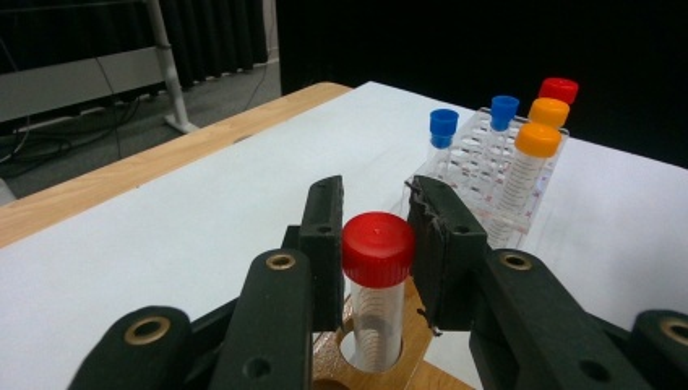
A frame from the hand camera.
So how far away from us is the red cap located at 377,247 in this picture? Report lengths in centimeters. It's 8.5 cm away.
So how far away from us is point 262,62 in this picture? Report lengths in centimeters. It's 257.7 cm away.
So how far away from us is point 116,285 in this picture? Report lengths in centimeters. It's 24.3 cm away.
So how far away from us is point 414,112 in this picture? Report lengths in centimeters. It's 49.3 cm away.
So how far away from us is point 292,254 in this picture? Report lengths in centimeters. It's 7.1 cm away.
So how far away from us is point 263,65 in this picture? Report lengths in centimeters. It's 260.0 cm away.
